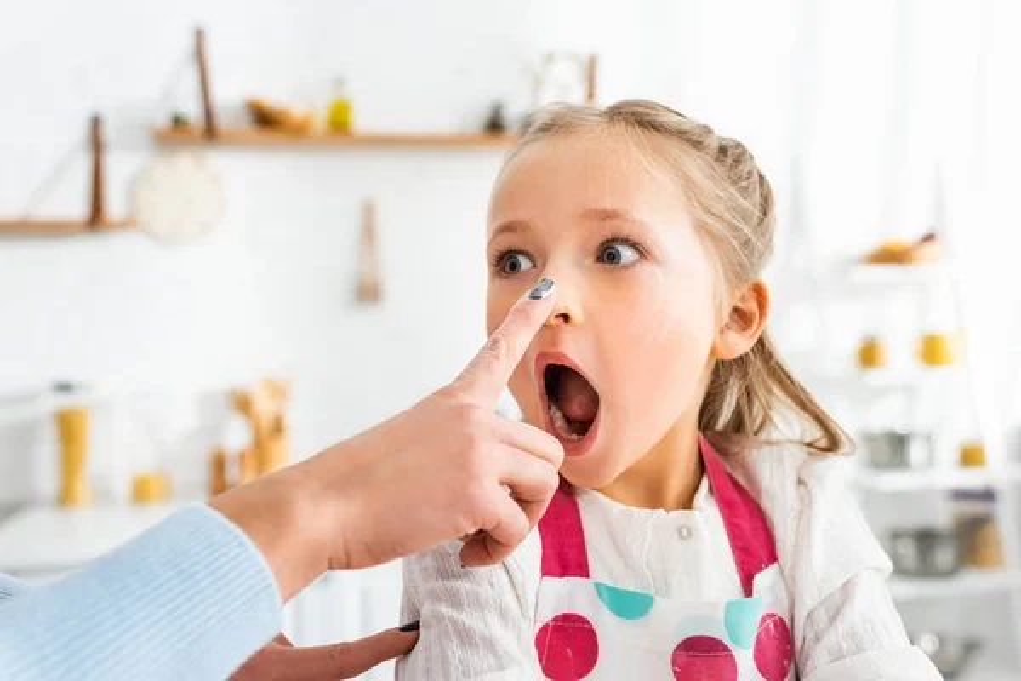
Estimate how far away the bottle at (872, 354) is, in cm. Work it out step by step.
Edge pixels: (871, 335), (871, 369)
Real span ≈ 10.1 cm
Span in pixels = 369 - 335 = 34 px
Focal length ≈ 1030 px
Depth = focal length * real span / span in pixels = 1030 * 10.1 / 34 = 306.0 cm
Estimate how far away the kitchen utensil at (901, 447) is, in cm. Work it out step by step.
Edge pixels: (862, 449), (932, 449)
Real span ≈ 19.9 cm
Span in pixels = 932 - 862 = 70 px
Depth = focal length * real span / span in pixels = 1030 * 19.9 / 70 = 292.8 cm
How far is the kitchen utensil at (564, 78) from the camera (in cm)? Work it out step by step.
Edge pixels: (532, 78), (597, 78)
Real span ≈ 19.0 cm
Span in pixels = 597 - 532 = 65 px
Depth = focal length * real span / span in pixels = 1030 * 19.0 / 65 = 301.1 cm
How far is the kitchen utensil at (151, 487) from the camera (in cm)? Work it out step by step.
Edge pixels: (131, 487), (170, 487)
Real span ≈ 11.0 cm
Span in pixels = 170 - 131 = 39 px
Depth = focal length * real span / span in pixels = 1030 * 11.0 / 39 = 290.5 cm
